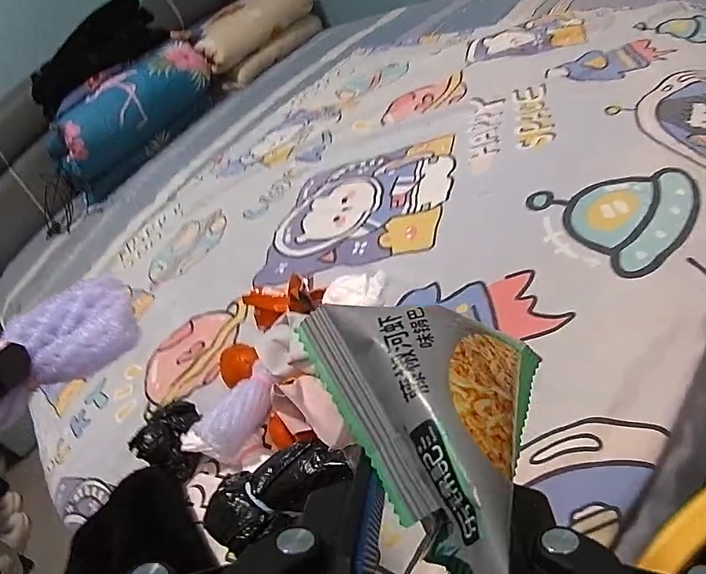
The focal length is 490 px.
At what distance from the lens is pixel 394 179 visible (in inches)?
24.80

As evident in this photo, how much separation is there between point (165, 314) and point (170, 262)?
0.519ft

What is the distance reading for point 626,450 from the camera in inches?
9.97

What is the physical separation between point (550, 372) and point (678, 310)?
11.3 centimetres

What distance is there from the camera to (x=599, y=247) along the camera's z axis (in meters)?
0.378

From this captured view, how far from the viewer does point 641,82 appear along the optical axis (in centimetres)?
54.7

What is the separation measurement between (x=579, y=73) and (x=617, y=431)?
587 millimetres

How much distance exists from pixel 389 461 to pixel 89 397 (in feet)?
2.167

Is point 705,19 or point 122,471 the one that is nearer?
point 122,471

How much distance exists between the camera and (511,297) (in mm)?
389

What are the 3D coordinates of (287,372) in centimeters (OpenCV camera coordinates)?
(-5.6, 7.0, 40.0)

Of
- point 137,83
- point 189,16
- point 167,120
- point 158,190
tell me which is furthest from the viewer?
point 189,16

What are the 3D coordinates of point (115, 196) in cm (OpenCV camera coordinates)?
(-80.6, -31.0, 146.9)

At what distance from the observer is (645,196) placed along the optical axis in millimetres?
396

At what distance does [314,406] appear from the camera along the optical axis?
342mm

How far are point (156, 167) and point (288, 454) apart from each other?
4.523 ft

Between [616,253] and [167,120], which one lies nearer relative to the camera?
[616,253]

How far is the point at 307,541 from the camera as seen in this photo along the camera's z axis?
0.076 m

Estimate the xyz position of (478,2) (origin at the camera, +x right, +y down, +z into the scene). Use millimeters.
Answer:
(356, -905, 1299)

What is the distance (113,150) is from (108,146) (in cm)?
3.0

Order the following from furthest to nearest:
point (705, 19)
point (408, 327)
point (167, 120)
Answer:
point (167, 120) → point (705, 19) → point (408, 327)

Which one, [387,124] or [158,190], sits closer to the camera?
[387,124]

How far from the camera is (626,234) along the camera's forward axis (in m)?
0.375
